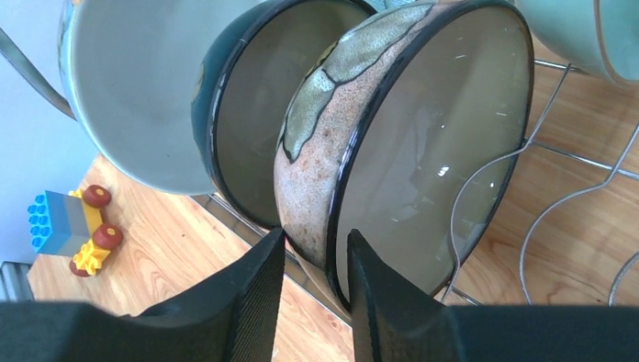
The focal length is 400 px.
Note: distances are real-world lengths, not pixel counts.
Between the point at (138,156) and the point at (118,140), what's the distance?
0.6 in
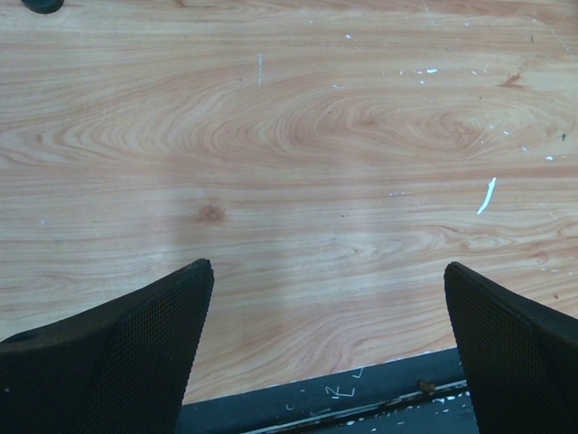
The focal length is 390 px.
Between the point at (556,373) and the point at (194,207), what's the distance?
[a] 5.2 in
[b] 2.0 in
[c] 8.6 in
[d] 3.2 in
c
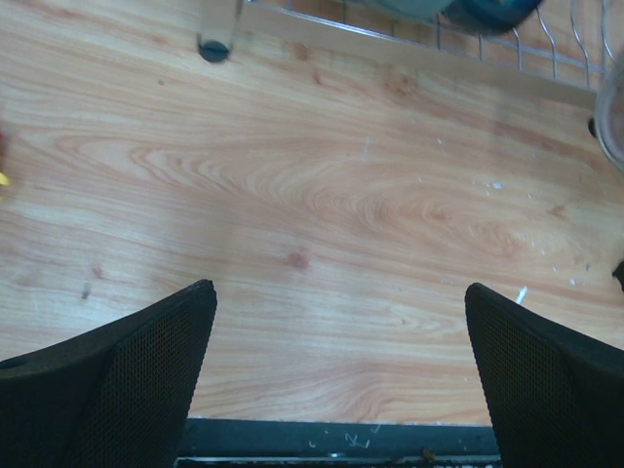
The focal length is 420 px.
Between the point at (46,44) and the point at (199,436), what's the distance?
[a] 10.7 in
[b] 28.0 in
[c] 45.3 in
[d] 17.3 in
a
